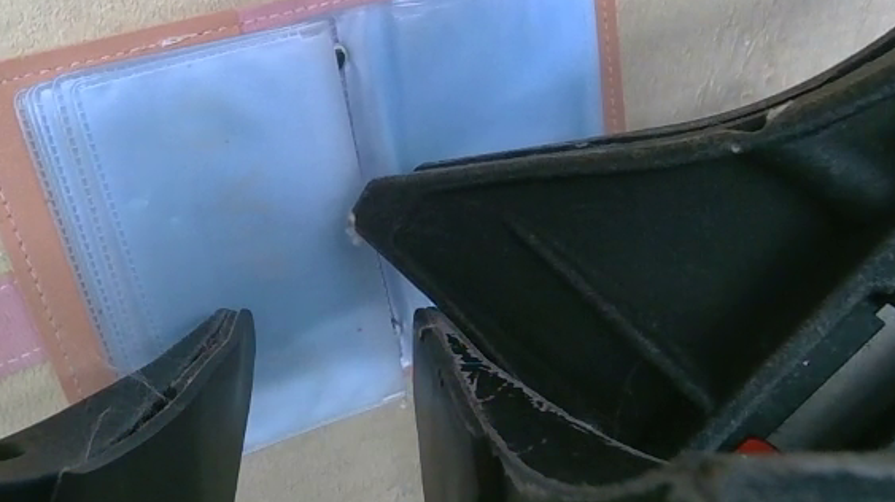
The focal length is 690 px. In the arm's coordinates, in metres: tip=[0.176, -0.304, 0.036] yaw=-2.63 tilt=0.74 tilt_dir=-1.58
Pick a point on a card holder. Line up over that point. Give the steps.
Card holder: at (286, 186)
Spot straight below the gripper: (292, 289)
Gap right in the image ≈ -0.002 m
Gap up in the image ≈ 0.027 m
Image right, in the arm's axes = (cos(yaw), sin(yaw)) = (cos(-2.63), sin(-2.63)) = (-0.872, -0.490)
Image up, in the arm's axes = (-sin(yaw), cos(yaw)) = (0.490, -0.872)
Move = gap right · image right + gap up · image up = -0.002 · (-0.872, -0.490) + 0.027 · (0.490, -0.872) = (0.015, -0.023) m
Goal = tip + move = (0.176, -0.304) + (0.015, -0.023) = (0.191, -0.327) m
Length of the move = √(0.015² + (-0.023)²) = 0.027 m
Lined up to begin with (within 0.02 m)? 0.027 ≥ 0.02, so no
